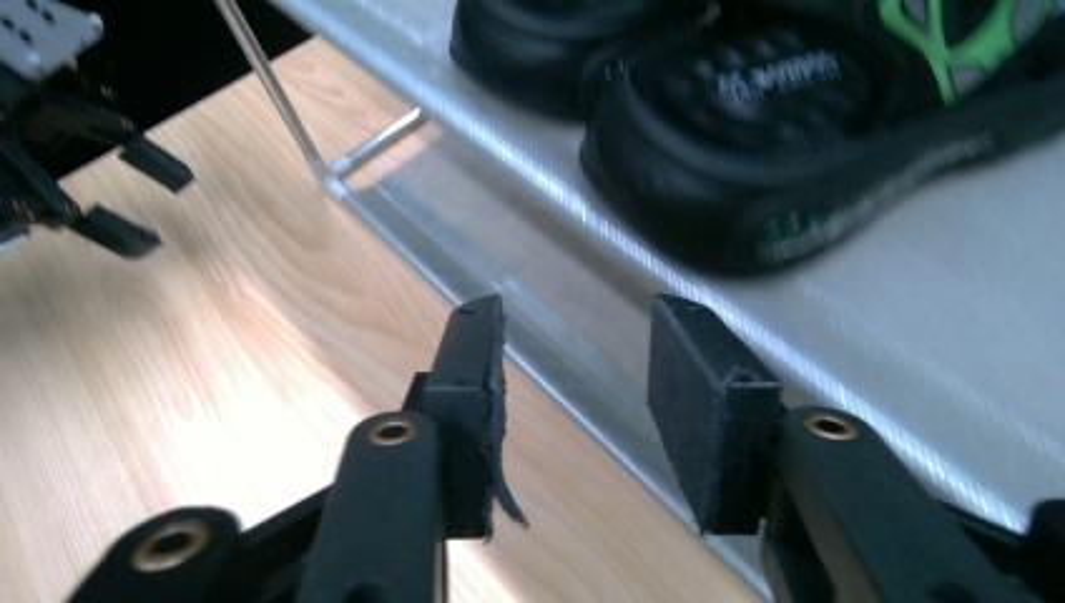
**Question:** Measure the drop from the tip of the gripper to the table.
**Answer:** Around 0.210 metres.

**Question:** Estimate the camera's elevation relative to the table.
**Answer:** Around 0.311 metres.

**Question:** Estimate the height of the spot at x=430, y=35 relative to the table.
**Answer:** Around 0.189 metres.

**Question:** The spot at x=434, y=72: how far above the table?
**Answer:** Around 0.191 metres.

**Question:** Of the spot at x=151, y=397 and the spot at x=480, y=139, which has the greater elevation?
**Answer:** The spot at x=480, y=139.

